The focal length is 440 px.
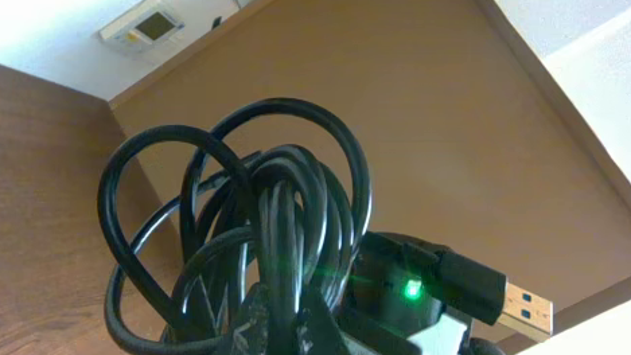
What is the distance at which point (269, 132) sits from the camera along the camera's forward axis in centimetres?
86.2

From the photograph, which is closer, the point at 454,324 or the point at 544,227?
the point at 454,324

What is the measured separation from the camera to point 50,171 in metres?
0.640

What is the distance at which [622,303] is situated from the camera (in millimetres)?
791

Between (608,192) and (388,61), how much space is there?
0.472m

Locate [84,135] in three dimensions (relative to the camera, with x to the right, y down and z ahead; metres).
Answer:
(-0.433, -0.079, 0.788)

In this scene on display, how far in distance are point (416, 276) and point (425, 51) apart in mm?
721

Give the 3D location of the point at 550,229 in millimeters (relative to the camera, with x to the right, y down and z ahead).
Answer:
(430, 94, 826)

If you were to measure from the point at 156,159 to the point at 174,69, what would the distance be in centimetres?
20.9

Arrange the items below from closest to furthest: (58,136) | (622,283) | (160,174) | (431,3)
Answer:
1. (58,136)
2. (622,283)
3. (431,3)
4. (160,174)

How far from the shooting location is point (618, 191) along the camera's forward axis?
0.815 m

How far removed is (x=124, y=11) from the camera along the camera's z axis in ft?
2.343

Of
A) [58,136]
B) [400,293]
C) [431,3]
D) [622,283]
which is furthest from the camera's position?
[431,3]

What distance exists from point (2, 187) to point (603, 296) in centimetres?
96.3

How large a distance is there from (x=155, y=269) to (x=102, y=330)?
0.666 feet

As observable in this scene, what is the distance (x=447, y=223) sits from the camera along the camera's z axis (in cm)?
85.9

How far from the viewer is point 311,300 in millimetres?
85

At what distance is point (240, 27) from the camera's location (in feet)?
3.122

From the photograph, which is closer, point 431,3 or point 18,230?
point 18,230

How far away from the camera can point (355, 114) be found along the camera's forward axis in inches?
35.51

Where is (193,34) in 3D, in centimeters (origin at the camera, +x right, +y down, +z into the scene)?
(-26.4, -30.8, 91.0)

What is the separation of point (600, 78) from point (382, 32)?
1764 millimetres

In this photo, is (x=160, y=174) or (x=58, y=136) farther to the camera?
(x=160, y=174)
